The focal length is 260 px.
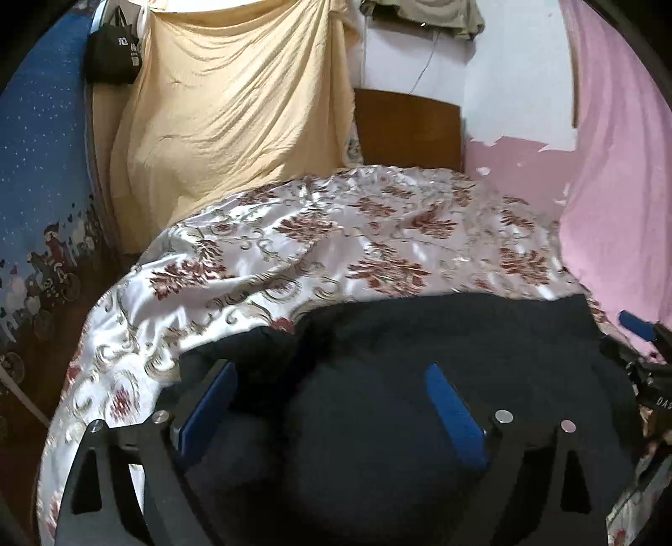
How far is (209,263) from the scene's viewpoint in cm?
40.8

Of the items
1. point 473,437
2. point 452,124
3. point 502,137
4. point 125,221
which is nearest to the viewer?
point 473,437

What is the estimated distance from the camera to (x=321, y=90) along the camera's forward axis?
991 mm

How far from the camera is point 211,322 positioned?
0.345 metres

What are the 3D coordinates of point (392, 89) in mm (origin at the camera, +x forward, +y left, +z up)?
(1186, -366, 1237)

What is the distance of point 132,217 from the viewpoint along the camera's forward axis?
847 mm

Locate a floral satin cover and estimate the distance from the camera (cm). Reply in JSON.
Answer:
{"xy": [336, 251], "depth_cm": 50.6}

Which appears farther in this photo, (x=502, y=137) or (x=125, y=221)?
(x=502, y=137)

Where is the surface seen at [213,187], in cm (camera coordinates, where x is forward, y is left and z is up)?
(84.7, 44.9, 39.7)

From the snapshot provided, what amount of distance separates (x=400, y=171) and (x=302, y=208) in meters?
0.822

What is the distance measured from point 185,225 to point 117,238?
78.5 cm

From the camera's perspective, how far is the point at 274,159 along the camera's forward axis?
885 mm

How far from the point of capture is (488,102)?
1.020 metres

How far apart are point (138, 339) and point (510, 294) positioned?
658mm

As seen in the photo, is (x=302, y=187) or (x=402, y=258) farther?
(x=302, y=187)

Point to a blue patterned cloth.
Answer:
(38, 189)

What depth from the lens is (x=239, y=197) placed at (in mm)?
693

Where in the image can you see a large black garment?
[441,348]

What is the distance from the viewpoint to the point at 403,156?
1361 mm

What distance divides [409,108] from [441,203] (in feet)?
3.081
